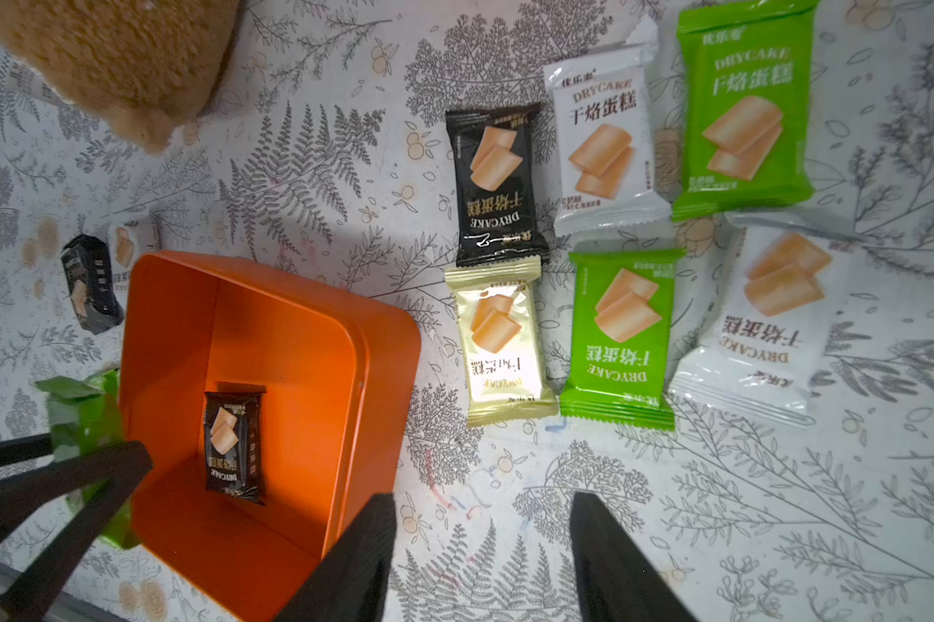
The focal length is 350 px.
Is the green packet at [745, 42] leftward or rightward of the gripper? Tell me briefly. My answer: right.
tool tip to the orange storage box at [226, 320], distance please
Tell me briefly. 27.7 cm.
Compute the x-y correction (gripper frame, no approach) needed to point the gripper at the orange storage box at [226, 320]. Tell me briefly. Shift 20.4 cm left and 4.3 cm down.
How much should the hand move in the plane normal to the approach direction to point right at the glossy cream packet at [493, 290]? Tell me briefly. The offset is 0.4 cm right and 1.3 cm up.
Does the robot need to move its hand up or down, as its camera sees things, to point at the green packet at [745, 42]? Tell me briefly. Up from the camera's view.
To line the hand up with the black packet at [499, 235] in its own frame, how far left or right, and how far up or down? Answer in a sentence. It's 0.8 cm right and 3.7 cm up in the gripper's frame.
